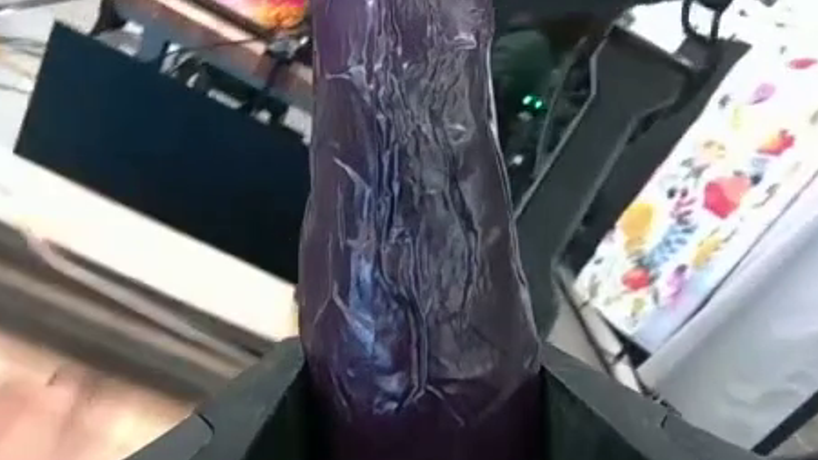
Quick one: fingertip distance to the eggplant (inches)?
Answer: 1.3
